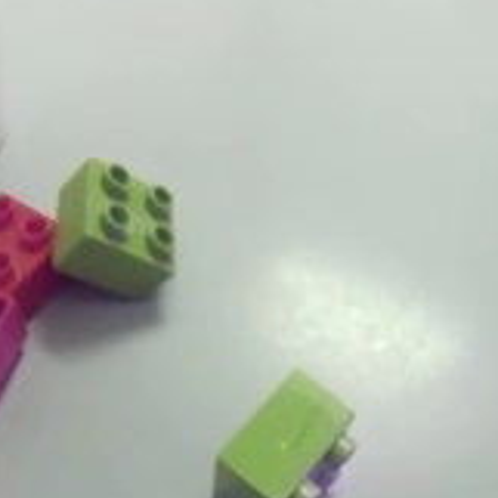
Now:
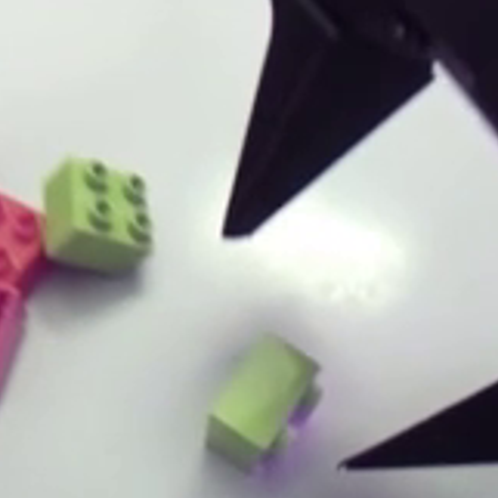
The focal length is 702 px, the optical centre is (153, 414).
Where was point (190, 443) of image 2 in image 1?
[195, 496]
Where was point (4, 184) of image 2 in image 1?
[18, 189]
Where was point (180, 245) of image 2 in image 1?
[208, 275]
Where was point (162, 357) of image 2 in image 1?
[173, 395]
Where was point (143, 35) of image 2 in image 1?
[191, 58]
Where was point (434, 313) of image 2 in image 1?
[487, 372]
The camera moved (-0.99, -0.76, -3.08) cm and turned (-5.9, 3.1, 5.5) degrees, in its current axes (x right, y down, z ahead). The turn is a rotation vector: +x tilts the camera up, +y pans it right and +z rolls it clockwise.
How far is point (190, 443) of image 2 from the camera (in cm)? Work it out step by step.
In image 1: (195, 496)
Lens distortion: small
With the camera's turn undone = (195, 496) rotated by (5.9, -3.1, -5.5) degrees = (161, 421)
Shift in x = 161 - 190 = -29 px
Pixels from centre = 161 - 153 = 8 px
Depth = (focal length * move right - pixels from centre * move ahead) / shift = (702 * (-0.99) - 8 * (-3.08)) / (-29) = (-694.98 - (-24.64)) / (-29) = -670.34 / (-29) = 23.1 cm
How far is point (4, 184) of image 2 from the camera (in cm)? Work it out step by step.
In image 1: (18, 189)
Lens distortion: too large to triangulate
Estimated depth ≈ 26.1 cm
